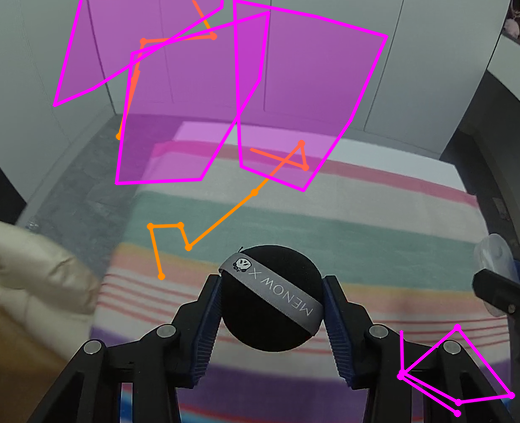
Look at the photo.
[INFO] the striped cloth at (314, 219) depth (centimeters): 32
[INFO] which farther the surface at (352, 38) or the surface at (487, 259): surface at (352, 38)
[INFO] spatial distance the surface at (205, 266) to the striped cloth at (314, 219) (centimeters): 15
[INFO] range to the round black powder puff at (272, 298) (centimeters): 11
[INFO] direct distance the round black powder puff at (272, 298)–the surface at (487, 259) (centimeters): 14
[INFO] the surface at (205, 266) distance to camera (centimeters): 28
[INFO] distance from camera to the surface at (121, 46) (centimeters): 93
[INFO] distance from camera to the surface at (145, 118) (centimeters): 123
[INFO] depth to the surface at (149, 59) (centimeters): 98
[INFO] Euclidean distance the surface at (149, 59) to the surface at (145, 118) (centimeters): 34
